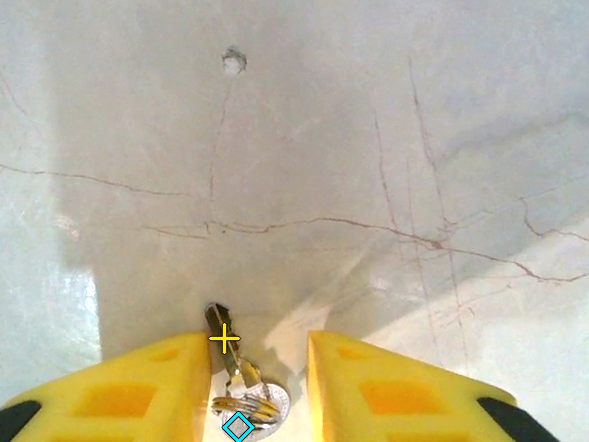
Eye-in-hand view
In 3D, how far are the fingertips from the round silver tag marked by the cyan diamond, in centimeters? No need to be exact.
2
